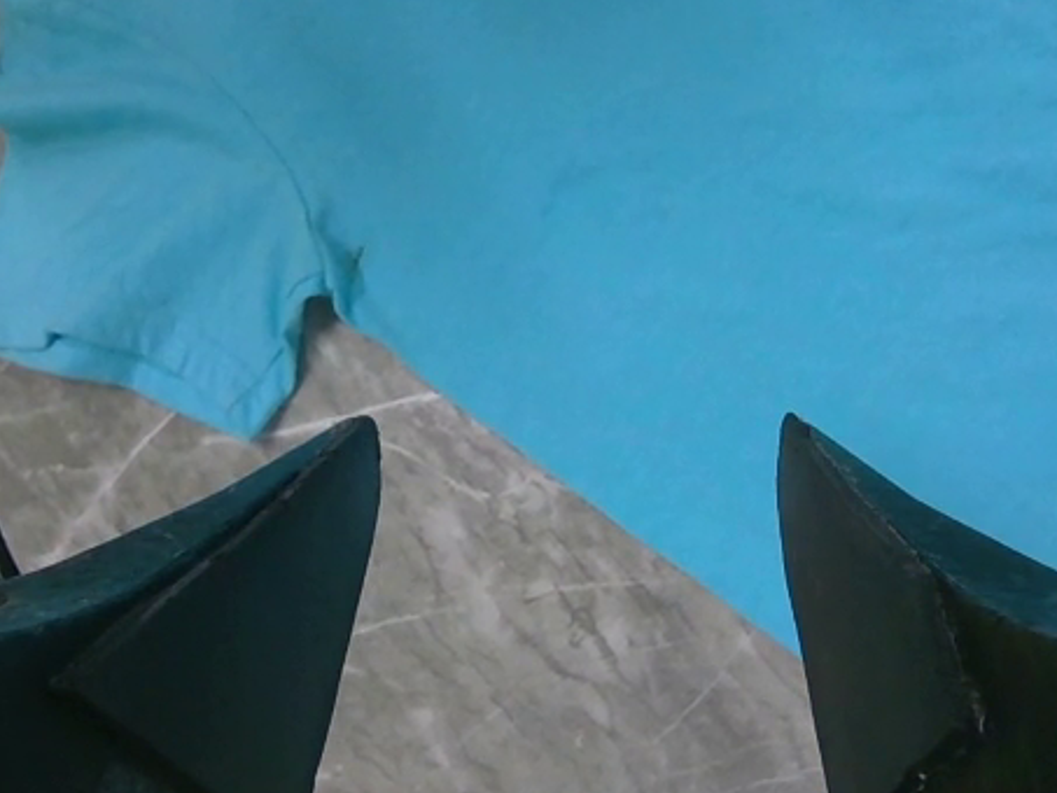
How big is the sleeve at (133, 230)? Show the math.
Real size ≈ 13.1 cm
Opposite edges: (85, 379), (187, 64)
Apparent size = sqrt((187 - 85)^2 + (379 - 64)^2) = 331 px
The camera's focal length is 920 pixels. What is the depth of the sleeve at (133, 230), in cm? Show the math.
Depth = focal length * real size / apparent size = 920 * 13.1 / 331 = 36.4 cm
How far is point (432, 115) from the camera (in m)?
0.332
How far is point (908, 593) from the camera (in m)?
0.083
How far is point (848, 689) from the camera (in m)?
0.103
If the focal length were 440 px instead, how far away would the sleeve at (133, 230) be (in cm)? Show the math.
Depth = focal length * real size / apparent size = 440 * 13.1 / 331 = 17.4 cm
